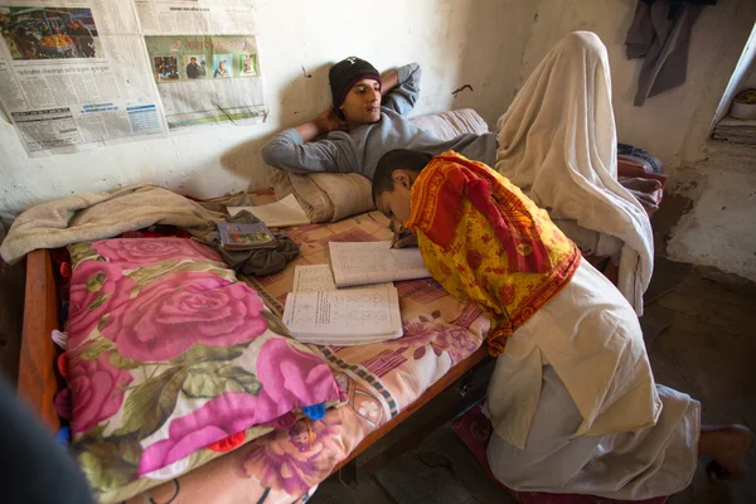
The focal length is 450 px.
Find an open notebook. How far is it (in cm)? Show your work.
Location: (340, 310)
Edges: (286, 301), (401, 320)
Apparent size = sqrt((401 - 286)^2 + (320 - 301)^2) = 117 px
Physical size ≈ 26.8 cm
Distance = focal length * physical size / apparent size = 450 * 26.8 / 117 = 103.1 cm
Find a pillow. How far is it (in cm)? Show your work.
Location: (358, 187)
Edges: (277, 197), (479, 116)
Apparent size = sqrt((479 - 277)^2 + (197 - 116)^2) = 218 px
Physical size ≈ 73.0 cm
Distance = focal length * physical size / apparent size = 450 * 73.0 / 218 = 150.7 cm
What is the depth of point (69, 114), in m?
1.17
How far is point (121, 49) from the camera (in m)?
1.18
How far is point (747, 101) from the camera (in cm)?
189.8
